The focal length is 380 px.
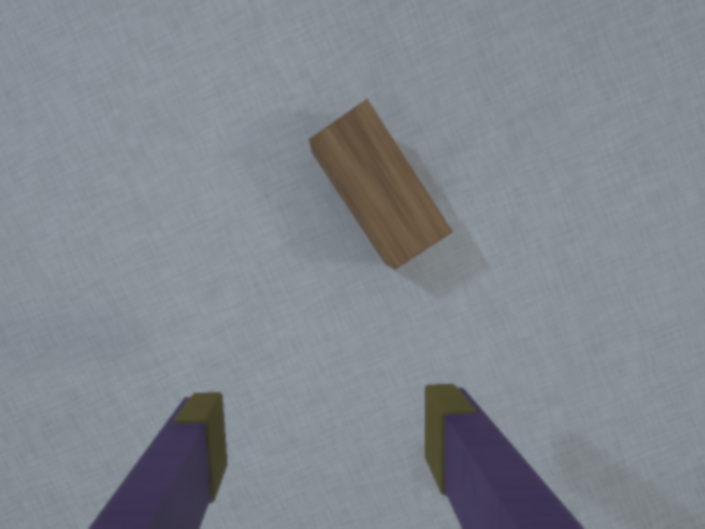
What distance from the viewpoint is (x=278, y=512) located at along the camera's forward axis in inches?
8.75

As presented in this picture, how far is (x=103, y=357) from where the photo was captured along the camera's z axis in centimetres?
20.7

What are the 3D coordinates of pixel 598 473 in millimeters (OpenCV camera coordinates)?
(139, 120, 233)

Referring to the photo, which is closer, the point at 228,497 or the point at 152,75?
the point at 152,75

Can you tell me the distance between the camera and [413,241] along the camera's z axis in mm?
181

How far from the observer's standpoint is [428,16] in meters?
0.205

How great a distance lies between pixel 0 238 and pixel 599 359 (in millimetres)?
344

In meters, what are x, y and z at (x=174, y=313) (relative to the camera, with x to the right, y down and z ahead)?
(-0.102, 0.028, 0.208)

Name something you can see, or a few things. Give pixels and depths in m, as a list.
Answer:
- block (379,185): 0.177 m

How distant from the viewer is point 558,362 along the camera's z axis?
0.740 feet

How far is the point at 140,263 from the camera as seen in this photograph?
20.4cm

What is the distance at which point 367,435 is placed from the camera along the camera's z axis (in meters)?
0.222

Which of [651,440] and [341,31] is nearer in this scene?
[341,31]

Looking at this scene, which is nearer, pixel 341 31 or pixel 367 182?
pixel 367 182

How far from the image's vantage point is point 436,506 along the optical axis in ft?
0.749

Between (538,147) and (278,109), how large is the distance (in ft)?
0.462

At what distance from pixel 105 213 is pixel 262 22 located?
0.442ft

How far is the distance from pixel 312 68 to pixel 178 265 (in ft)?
0.426
